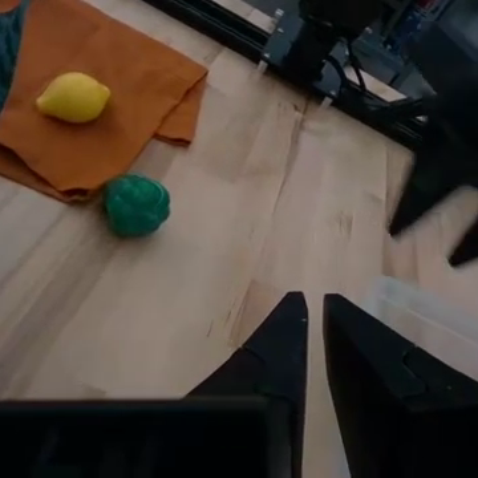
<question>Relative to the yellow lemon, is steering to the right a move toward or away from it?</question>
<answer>away from</answer>
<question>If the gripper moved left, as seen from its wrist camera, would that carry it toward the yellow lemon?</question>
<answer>yes</answer>
